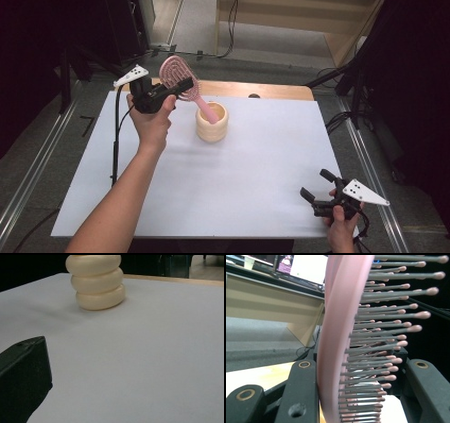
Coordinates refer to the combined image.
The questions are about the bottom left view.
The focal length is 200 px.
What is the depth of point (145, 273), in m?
1.57
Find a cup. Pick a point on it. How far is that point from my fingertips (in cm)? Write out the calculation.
Where the fingertips would meet: pixel (149, 357), depth ≈ 11.2 cm
Cup: pixel (97, 280), depth ≈ 35.2 cm
Forward = object depth - fingertip depth = 35.2 - 11.2 = 24.0 cm
Right of the fingertips ≈ -7.4 cm
Down from the fingertips ≈ -12.4 cm
Distance = √(forward² + right² + down²) = √(24.0² + (-7.4)² + (-12.4)²) = 28.0 cm
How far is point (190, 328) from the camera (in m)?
0.29
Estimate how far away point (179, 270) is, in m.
1.89
